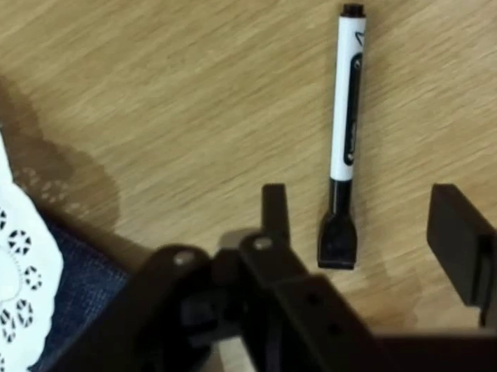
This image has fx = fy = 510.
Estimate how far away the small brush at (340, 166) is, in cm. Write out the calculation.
Actual span ≈ 11.9 cm
Edges: (336, 268), (349, 4)
Span in the image = √((349 - 336)² + (268 - 4)²) = 264 px
Distance from the camera = focal length · actual span / span in the image = 510 · 11.9 / 264 = 23.0 cm
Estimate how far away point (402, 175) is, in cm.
23.6
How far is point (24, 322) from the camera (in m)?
0.234
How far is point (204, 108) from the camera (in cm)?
22.8
